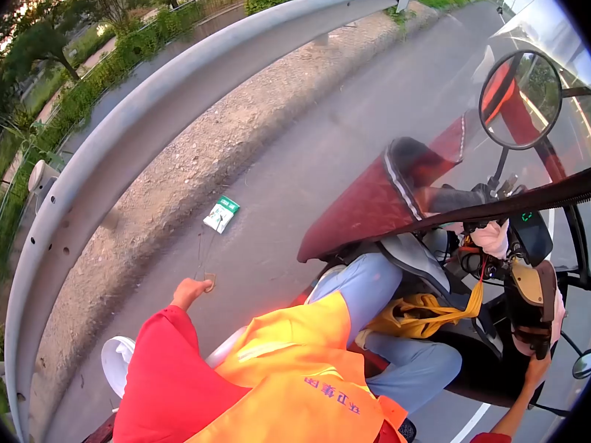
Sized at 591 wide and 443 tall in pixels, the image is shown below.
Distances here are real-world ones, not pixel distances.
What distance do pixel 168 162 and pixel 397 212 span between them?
1.305 metres

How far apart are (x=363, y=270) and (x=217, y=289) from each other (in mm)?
943

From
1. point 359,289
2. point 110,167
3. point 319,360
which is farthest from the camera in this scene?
point 110,167

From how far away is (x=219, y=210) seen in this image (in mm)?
1220

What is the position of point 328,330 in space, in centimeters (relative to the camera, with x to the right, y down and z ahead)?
(7.0, 22.6, 42.8)

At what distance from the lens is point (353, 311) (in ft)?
1.490

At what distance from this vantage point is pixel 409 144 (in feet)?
0.920

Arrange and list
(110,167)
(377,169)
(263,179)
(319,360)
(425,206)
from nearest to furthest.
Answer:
(425,206)
(377,169)
(319,360)
(110,167)
(263,179)

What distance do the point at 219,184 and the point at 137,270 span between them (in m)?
0.733

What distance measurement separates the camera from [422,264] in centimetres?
40.4

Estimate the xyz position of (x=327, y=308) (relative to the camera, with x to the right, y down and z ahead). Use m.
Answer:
(0.068, 0.185, 0.452)

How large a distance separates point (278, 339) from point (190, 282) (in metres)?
0.285

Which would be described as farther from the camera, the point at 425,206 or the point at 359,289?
the point at 359,289

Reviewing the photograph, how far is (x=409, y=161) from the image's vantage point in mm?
271

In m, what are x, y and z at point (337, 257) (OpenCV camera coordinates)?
(0.181, 0.156, 0.962)

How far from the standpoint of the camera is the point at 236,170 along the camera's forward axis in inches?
50.92

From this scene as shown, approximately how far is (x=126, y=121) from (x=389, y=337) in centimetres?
115.1

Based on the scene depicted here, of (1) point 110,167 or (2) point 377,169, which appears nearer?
(2) point 377,169

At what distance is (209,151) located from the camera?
1.187 meters

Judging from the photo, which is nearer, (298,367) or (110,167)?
(298,367)

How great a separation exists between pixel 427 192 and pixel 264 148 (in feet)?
4.039

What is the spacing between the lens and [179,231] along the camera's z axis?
3.956 feet

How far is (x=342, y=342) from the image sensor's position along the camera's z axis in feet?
1.426
